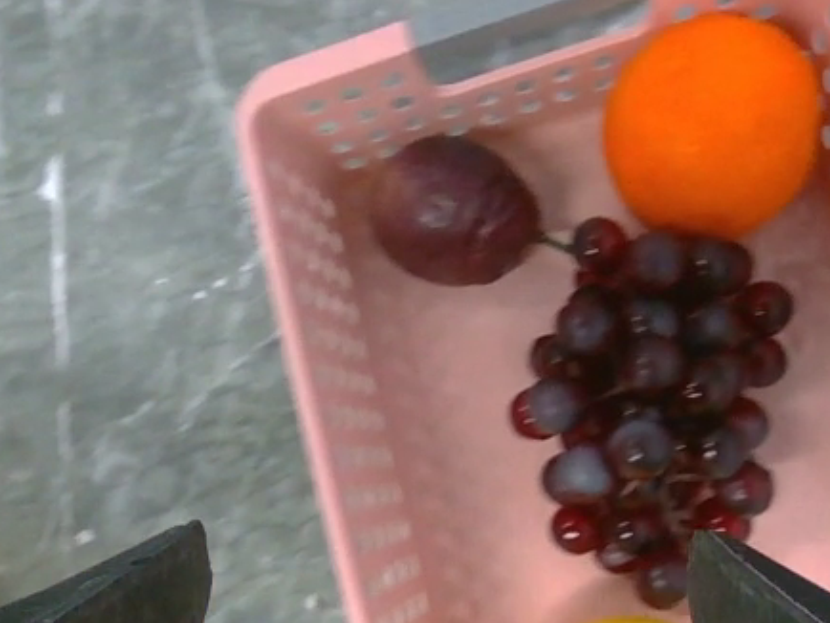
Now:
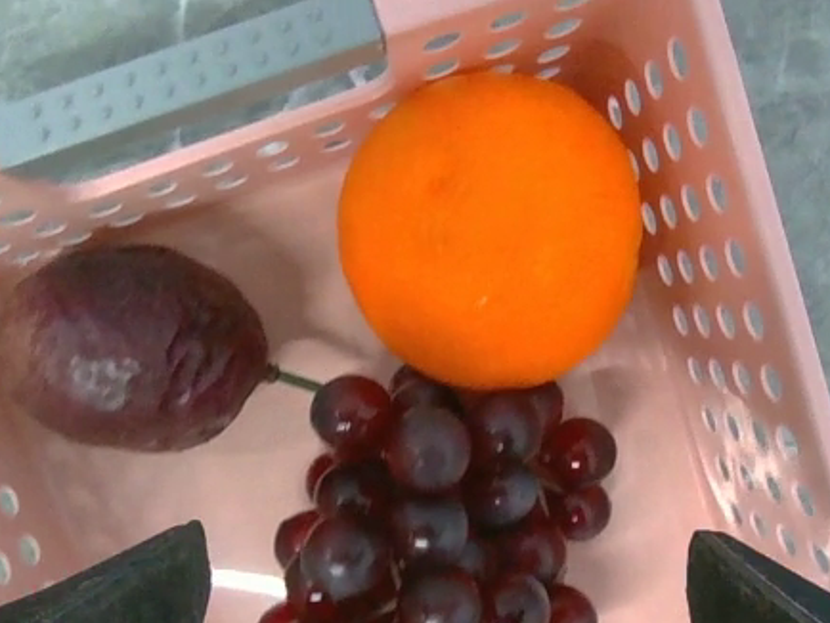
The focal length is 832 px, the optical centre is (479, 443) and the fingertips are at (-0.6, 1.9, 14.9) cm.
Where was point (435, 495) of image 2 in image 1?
[652, 297]
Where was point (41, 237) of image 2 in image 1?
[406, 131]
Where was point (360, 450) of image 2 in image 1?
[601, 267]
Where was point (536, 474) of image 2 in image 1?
[728, 312]
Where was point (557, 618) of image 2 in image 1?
[737, 409]
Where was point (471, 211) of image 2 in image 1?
[696, 88]
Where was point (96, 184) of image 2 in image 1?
[450, 87]
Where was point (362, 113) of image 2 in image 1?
[626, 50]
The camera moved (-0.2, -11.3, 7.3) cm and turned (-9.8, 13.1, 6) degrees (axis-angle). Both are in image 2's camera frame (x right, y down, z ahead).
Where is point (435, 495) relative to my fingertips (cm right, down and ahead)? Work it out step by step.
Match in image 1: (652, 297)
Lens distortion: small
Without the rotation = (652, 297) rotated by (9.8, -13.1, -6) degrees = (439, 140)
Disparity in y = 140 - 495 = -355 px
Pixels from centre = 140 - 443 = -303 px
Depth = (focal length × move down - pixels from centre × move ahead) / disparity = (832 × (-11.3) - (-303) × 7.3) / (-355) = (-9401.6 - (-2211.9)) / (-355) = -7189.7 / (-355) = 20.3 cm
Right of the camera = (x - centre x) × depth / focal length = (435 - 479) × 20.3 / 832 = -1.1 cm
Down from the camera = (y - centre y) × depth / focal length = (495 - 443) × 20.3 / 832 = 1.3 cm
From the fingertips = (right, down, depth) - fingertips = (-1.1, 1.3, 20.3) - (-0.6, 1.9, 14.9) = (-0.5, -0.6, 5.4) cm
If I closed now, would that point be between the fingertips? no
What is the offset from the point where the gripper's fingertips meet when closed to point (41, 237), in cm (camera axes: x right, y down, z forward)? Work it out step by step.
Match in image 1: (406, 131)
Lens distortion: small
Without the rotation = (406, 131) rotated by (9.8, -13.1, -6) degrees = (145, -46)
Disparity in y = -46 - 237 = -283 px
Pixels from centre = -46 - 443 = -489 px
Depth = (focal length × move down - pixels from centre × move ahead) / disparity = (832 × (-11.3) - (-489) × 7.3) / (-283) = (-9401.6 - (-3569.7)) / (-283) = -5831.9 / (-283) = 20.6 cm
Right of the camera ≈ -11.0 cm
Down from the camera ≈ -5.1 cm
From the fingertips = (right, down, depth) - fingertips = (-11.0, -5.1, 20.6) - (-0.6, 1.9, 14.9) = (-10.4, -7.0, 5.7) cm
If I closed now, would that point be between the fingertips? no
